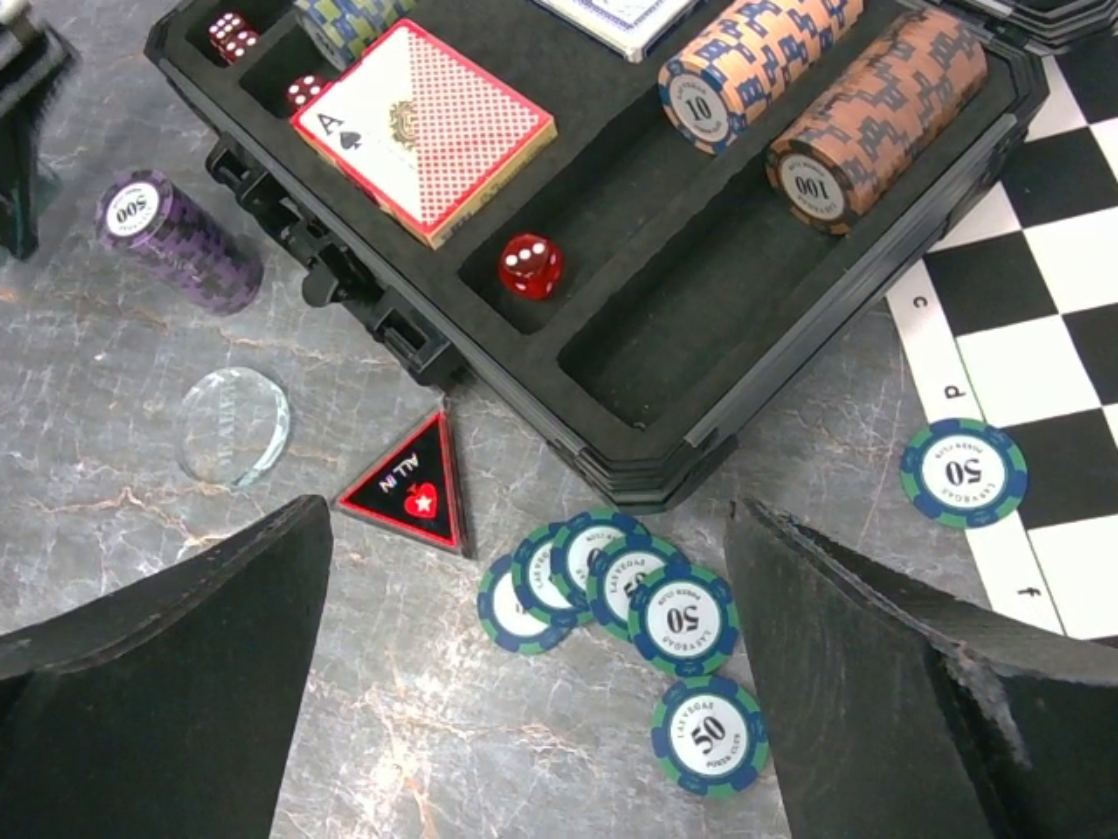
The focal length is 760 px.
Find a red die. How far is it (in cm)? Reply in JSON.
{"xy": [530, 266], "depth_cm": 27.1}
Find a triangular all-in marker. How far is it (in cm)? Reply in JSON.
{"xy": [400, 497], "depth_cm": 31.5}
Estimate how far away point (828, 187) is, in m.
0.249
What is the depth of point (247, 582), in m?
0.105
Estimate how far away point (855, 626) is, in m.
0.089
